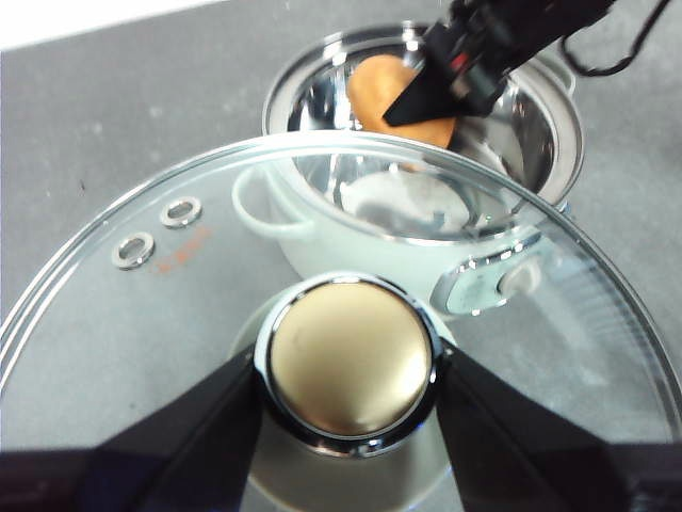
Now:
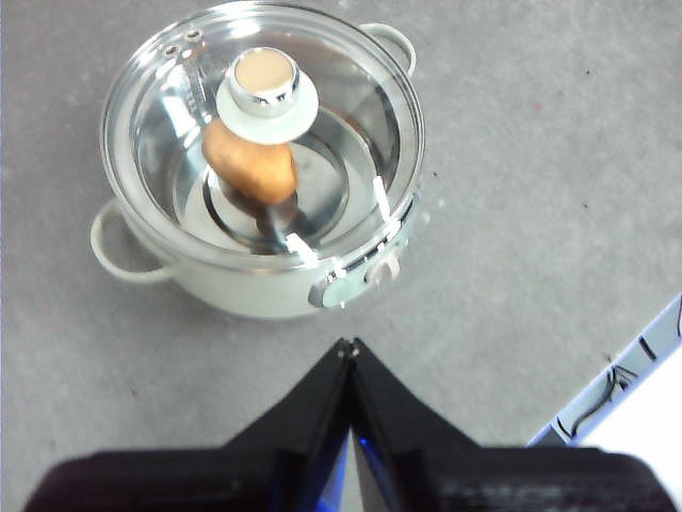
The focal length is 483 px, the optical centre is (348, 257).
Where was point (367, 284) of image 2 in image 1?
[499, 294]
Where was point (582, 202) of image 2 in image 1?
out of view
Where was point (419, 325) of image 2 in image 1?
[543, 369]
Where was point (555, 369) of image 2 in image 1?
out of view
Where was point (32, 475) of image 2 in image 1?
[103, 435]
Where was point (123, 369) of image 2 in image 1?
[218, 347]
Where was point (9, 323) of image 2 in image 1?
[123, 283]
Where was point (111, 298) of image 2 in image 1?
[223, 278]
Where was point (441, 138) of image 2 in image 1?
[582, 184]
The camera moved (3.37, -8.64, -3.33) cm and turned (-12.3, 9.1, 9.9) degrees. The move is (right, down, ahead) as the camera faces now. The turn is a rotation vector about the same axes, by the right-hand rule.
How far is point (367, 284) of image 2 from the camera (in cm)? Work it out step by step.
In image 1: (499, 294)
Lens distortion: small
With the camera's turn undone = (499, 294) rotated by (12.3, -9.1, -9.9) degrees = (415, 171)
Parallax in y = 171 - 284 = -113 px
Pixels from centre = 171 - 257 = -86 px
Depth = (focal length * move down - pixels from centre * move ahead) / parallax = (483 * (-8.64) - (-86) * (-3.33)) / (-113) = (-4173.12 - 286.38) / (-113) = -4459.5 / (-113) = 39.5 cm
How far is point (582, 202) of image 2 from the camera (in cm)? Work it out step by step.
In image 1: out of view, so can't triangulate
Depth: about 52.3 cm
